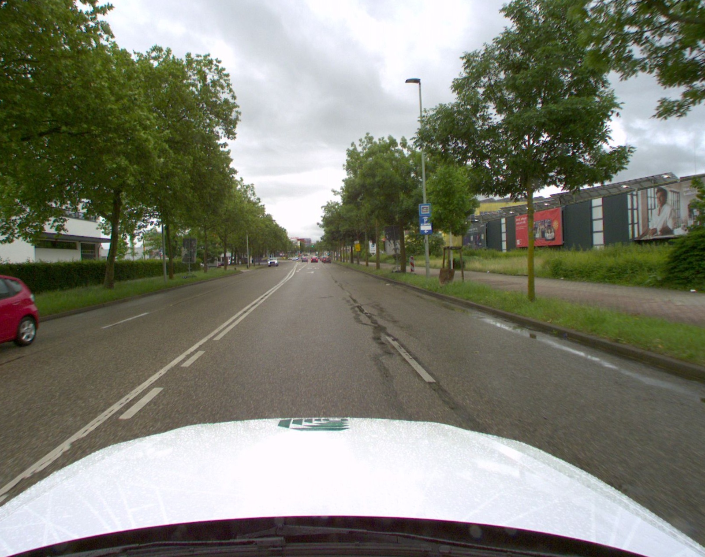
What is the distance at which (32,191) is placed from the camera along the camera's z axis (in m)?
18.5

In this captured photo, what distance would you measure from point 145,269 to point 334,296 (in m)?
27.3

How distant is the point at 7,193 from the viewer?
58.9 ft

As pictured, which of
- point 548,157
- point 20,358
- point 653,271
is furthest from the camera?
point 653,271

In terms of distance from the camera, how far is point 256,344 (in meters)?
7.42

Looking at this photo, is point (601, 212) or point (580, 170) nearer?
point (580, 170)

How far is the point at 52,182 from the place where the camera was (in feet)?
73.4

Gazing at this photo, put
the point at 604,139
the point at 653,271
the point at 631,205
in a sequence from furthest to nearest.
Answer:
the point at 631,205 → the point at 653,271 → the point at 604,139

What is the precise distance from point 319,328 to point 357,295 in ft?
25.4

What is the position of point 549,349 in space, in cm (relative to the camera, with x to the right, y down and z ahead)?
(306, 109, 725)

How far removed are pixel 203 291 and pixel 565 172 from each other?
55.8 ft

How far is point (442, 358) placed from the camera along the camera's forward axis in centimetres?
660

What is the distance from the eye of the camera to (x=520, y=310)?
10.8 metres

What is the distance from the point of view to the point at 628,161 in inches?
475

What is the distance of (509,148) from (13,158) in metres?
17.9

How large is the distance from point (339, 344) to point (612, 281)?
14.0 meters

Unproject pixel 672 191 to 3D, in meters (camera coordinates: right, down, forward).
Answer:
(18.98, -5.25, 27.77)

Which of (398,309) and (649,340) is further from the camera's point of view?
(398,309)

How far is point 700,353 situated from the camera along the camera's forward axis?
611 centimetres

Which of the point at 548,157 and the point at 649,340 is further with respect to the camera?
the point at 548,157

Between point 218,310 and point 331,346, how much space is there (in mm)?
6163

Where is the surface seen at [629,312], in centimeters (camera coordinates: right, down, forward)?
(533, 64, 908)

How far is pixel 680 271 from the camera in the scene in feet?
47.2
